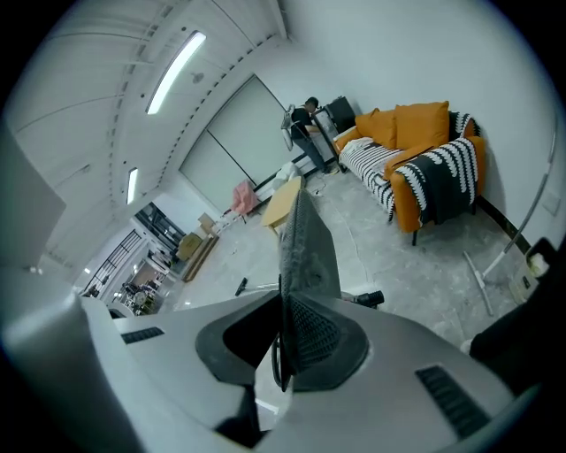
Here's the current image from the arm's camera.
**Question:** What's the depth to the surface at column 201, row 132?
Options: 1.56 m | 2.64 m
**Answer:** 2.64 m

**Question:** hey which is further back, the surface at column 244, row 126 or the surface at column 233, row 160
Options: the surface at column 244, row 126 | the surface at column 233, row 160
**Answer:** the surface at column 233, row 160

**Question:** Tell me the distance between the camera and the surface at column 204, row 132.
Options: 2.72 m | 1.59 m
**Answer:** 2.72 m

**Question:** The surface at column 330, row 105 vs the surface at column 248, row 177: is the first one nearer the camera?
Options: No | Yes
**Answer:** Yes

